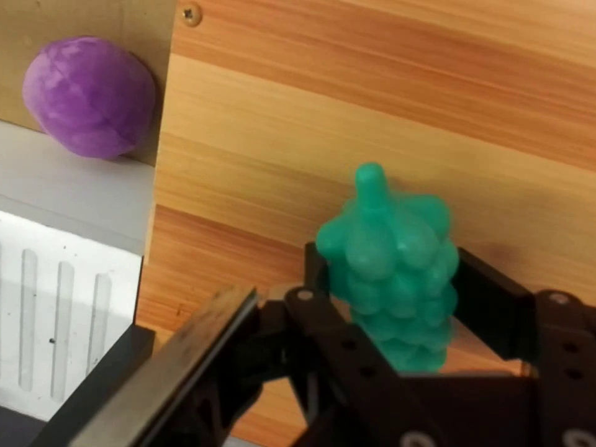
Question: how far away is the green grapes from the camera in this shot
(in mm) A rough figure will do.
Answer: Close to 140 millimeters.

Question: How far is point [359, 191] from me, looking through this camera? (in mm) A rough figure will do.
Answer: Approximately 144 millimeters.

